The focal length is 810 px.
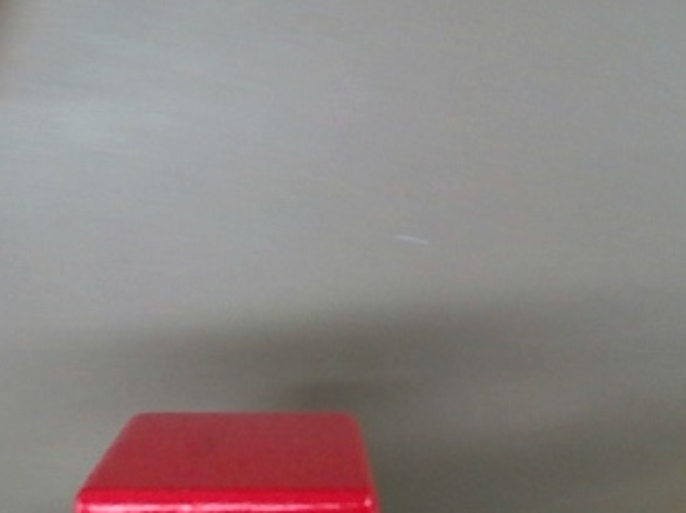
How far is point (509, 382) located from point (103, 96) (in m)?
0.18

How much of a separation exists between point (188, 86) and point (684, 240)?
0.619ft

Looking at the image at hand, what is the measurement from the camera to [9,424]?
0.914 ft

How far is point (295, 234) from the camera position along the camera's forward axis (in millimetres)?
288

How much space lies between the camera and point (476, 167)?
0.29 meters

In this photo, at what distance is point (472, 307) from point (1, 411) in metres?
0.17

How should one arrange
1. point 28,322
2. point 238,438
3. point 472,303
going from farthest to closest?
point 472,303 > point 28,322 > point 238,438

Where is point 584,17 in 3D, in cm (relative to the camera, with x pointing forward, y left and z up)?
(29.6, -8.5, 8.5)

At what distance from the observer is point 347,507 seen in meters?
0.13

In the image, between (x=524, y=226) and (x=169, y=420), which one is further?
(x=524, y=226)

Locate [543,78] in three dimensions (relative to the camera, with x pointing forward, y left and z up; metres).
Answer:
(0.296, -0.071, 0.063)

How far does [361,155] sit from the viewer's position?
28.9cm

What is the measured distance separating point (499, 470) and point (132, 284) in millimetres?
152

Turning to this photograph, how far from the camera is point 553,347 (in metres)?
0.30

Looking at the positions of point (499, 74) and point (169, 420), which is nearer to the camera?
point (169, 420)

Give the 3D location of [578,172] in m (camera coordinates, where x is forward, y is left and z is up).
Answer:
(0.300, -0.084, 0.030)

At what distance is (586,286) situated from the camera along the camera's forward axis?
0.30 m

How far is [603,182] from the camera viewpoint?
0.30 meters

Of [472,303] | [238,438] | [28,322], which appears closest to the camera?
[238,438]

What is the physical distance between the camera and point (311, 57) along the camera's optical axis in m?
0.28

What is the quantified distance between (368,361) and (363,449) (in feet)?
0.46

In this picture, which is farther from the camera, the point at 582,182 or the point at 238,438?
the point at 582,182

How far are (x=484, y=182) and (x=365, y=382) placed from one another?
0.275ft
